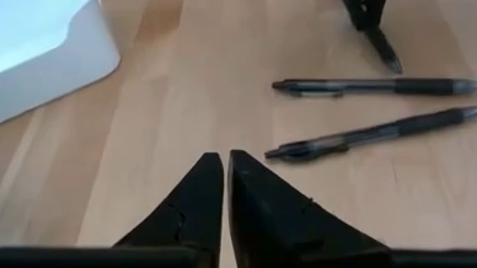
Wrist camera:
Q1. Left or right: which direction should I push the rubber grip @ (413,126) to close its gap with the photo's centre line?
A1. Left

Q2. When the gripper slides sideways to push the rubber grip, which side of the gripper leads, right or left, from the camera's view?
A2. Right

